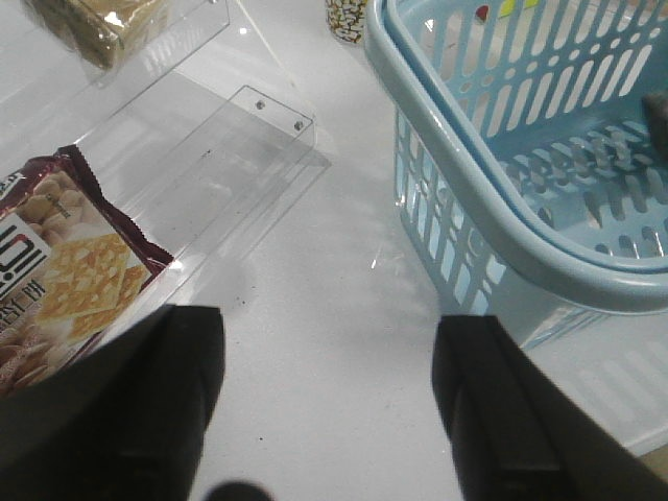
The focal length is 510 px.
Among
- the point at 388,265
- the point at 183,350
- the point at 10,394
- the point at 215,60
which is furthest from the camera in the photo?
the point at 215,60

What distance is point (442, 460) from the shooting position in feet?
1.086

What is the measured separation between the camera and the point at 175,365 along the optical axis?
0.316ft

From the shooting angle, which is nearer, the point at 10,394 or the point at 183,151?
the point at 10,394

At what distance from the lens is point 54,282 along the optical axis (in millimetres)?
312

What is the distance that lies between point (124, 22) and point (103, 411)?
306 millimetres

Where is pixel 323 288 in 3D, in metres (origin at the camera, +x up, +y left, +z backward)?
(-0.045, 0.009, -0.396)

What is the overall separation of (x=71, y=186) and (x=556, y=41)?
34.6 cm

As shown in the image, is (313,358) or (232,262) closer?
(313,358)

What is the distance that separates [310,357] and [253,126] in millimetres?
230

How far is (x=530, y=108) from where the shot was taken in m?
0.427

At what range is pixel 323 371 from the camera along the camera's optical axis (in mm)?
361

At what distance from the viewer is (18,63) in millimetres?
535

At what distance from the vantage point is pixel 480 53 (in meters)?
0.358

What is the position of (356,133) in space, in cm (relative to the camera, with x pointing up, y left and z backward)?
(9.0, -2.0, -48.1)

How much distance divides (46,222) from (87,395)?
0.255 metres

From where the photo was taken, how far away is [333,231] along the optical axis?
16.69 inches

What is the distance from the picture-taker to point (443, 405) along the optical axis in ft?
0.352

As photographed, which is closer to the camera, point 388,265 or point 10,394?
point 10,394

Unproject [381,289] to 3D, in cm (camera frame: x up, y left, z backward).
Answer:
(-4.6, -3.6, -39.6)

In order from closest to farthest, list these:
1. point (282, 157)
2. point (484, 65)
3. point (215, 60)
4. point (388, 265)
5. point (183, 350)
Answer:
point (183, 350), point (484, 65), point (388, 265), point (282, 157), point (215, 60)

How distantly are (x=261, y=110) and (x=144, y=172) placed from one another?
0.123m

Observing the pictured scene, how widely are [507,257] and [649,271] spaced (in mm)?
50
